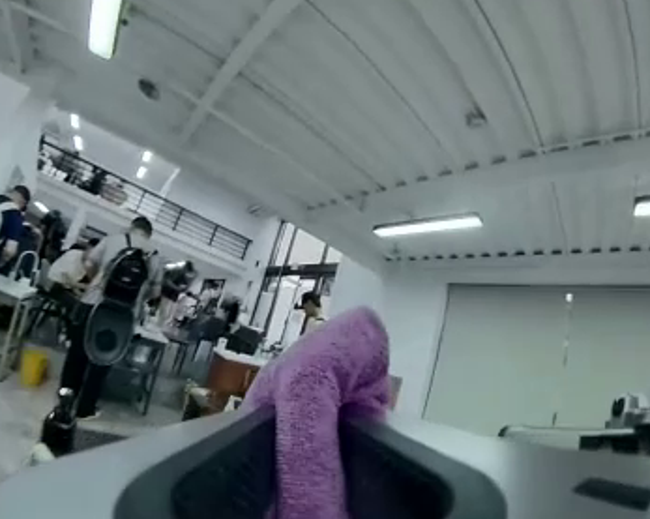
Of the purple cloth at (330,488) and the spot at (270,177), the camera is closer to the purple cloth at (330,488).
Looking through the camera, the spot at (242,469) is about 0.07 m away.
The camera's distance to the spot at (405,325) comes out to 4.50 m.
The distance from the camera to the spot at (265,178) exceeds that to the spot at (102,416) by 1.73 m.
In this image, the depth of the spot at (231,152) is roughly 3.00 m.
The spot at (420,171) appears at a camera distance of 2.60 m.
